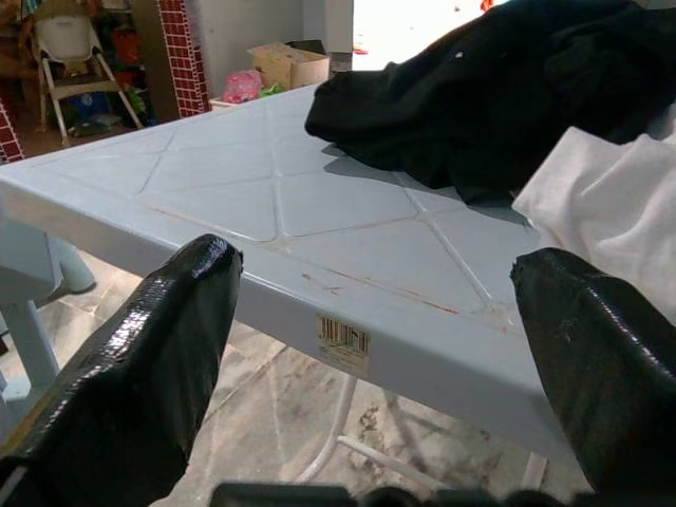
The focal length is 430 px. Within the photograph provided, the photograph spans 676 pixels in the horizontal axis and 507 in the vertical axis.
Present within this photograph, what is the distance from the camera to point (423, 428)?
3.355ft

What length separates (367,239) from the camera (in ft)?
0.945

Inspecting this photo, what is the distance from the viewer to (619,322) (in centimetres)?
6.7

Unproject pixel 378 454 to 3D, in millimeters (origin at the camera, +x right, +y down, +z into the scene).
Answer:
(85, 402, 840)

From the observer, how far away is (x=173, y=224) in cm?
30.9

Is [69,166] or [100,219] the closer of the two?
[100,219]

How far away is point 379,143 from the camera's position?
1.273 feet

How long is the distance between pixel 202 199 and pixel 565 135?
25.8 cm

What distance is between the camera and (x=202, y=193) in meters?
0.354

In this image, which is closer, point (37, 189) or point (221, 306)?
point (221, 306)

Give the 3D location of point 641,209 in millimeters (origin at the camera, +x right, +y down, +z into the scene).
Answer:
(152, -20, 211)

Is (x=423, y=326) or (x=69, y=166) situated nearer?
(x=423, y=326)

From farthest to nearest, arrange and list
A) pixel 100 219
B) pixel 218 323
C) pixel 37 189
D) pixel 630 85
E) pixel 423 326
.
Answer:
pixel 37 189, pixel 100 219, pixel 630 85, pixel 423 326, pixel 218 323

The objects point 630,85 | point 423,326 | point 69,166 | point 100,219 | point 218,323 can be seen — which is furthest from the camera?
point 69,166

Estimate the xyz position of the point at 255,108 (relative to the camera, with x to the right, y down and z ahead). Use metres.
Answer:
(-0.117, -0.205, 0.620)

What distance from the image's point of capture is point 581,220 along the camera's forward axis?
21.8cm

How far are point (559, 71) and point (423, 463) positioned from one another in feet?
2.918

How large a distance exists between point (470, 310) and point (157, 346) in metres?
0.195

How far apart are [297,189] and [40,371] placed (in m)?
0.699

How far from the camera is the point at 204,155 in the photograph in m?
0.434

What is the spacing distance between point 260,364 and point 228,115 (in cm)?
81.3

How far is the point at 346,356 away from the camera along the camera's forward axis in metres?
0.237

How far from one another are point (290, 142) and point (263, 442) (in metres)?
0.795
